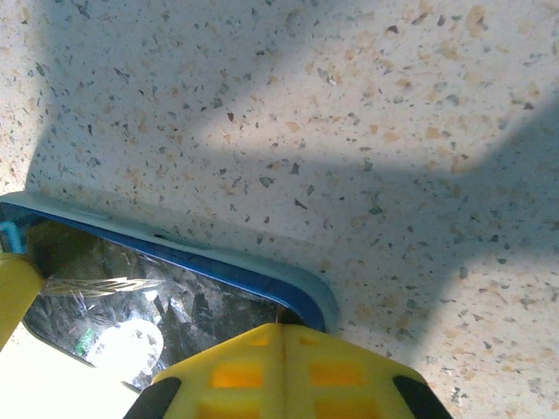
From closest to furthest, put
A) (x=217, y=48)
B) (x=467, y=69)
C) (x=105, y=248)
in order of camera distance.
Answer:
(x=467, y=69), (x=217, y=48), (x=105, y=248)

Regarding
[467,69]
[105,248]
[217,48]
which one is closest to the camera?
[467,69]

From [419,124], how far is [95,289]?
129 mm

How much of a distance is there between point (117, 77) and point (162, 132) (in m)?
0.02

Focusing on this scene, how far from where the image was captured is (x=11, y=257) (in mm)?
132

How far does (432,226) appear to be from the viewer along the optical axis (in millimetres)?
85

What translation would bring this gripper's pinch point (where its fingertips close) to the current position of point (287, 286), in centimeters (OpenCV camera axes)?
(0.1, -1.4, 0.1)

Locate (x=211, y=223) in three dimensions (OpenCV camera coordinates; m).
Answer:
(-0.023, 0.003, 0.112)

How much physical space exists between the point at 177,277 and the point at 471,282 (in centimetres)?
8.6

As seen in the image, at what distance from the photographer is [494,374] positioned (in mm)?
89

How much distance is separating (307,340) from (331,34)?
73 millimetres

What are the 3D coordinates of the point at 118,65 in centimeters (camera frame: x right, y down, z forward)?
(-5.2, -4.7, 10.9)

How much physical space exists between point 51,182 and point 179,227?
0.217 feet

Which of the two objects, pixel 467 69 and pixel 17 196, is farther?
pixel 17 196

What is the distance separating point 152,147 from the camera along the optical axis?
113 mm

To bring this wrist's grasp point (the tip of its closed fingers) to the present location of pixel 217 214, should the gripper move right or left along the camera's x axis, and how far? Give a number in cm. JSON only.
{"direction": "left", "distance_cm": 2.2}

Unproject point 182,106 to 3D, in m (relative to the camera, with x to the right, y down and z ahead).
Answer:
(-0.030, -0.032, 0.104)

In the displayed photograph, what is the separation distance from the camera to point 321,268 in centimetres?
10.1

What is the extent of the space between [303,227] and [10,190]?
142mm

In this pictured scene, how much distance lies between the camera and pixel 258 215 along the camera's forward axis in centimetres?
10.4

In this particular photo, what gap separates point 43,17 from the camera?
11.6cm

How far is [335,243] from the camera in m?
0.10

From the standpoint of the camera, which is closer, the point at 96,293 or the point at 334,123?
the point at 334,123

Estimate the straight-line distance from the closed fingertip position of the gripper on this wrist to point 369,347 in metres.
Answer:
0.03

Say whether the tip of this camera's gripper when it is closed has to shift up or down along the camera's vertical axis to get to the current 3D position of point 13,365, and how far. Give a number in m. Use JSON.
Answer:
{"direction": "down", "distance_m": 0.058}

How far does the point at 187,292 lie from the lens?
0.11m

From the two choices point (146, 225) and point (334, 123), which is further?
point (146, 225)
